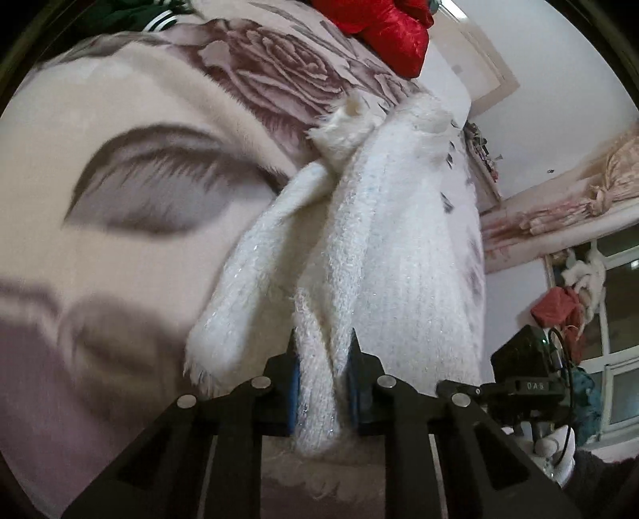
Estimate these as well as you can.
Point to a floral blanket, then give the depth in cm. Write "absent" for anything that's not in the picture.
[119, 248], 13.4 centimetres
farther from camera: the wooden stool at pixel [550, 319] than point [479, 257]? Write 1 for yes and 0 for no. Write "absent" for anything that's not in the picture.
absent
